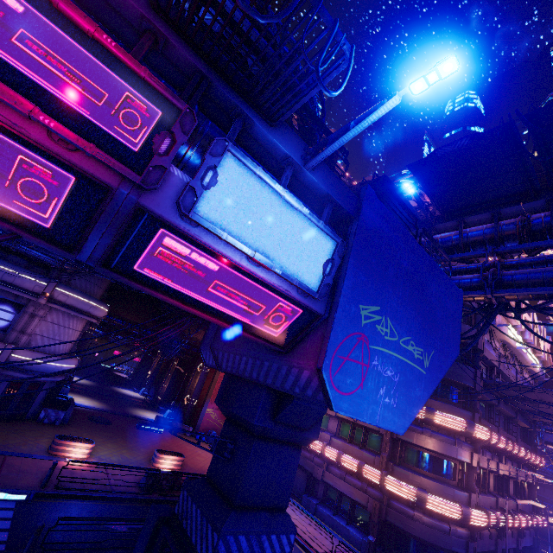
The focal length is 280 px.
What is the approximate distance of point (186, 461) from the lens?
883 inches

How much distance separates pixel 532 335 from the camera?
24609 millimetres

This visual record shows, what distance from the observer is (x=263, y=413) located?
8539 millimetres

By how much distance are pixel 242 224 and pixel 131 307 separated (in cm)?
2907

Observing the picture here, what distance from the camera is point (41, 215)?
4324 millimetres

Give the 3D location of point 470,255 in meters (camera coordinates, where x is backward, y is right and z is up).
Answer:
(-13.66, 9.58, 1.05)

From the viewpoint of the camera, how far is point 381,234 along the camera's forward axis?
8.30 m

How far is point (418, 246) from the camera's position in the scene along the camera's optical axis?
971 cm

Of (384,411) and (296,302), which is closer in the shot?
(296,302)

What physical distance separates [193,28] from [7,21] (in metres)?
2.96

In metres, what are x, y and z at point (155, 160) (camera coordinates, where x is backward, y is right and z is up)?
(-4.30, -1.87, 1.81)

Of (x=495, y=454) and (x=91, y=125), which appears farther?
(x=495, y=454)

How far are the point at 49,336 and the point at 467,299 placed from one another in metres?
26.4

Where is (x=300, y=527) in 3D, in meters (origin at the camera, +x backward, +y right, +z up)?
(-17.92, 1.54, -16.27)

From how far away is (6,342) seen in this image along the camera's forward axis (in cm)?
1784

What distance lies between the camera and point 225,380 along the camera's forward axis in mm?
10500

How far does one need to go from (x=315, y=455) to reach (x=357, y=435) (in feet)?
14.0

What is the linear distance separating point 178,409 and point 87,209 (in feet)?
116

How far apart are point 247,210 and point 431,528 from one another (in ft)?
71.3

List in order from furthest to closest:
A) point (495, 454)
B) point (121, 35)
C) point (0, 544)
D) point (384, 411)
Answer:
point (495, 454) → point (0, 544) → point (384, 411) → point (121, 35)

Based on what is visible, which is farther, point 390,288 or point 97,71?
point 390,288

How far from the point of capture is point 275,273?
5.77m

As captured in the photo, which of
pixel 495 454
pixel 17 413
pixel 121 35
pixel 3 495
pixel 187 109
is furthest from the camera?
pixel 495 454
